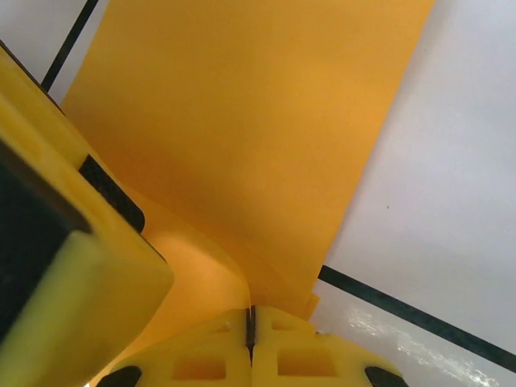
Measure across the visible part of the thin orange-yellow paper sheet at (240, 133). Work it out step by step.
True size ~ 9.5 cm
Edge pixels: (79, 70), (358, 180)
Size in pixels = sqrt((358 - 79)**2 + (180 - 70)**2) = 300 px
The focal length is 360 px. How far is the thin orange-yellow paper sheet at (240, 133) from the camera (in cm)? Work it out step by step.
Depth = focal length * true size / size in pixels = 360 * 9.5 / 300 = 11.4 cm
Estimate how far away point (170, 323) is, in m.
0.099
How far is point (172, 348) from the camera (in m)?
0.070
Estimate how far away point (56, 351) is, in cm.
4.1
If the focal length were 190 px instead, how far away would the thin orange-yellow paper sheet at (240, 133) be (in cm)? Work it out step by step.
Depth = focal length * true size / size in pixels = 190 * 9.5 / 300 = 6.0 cm
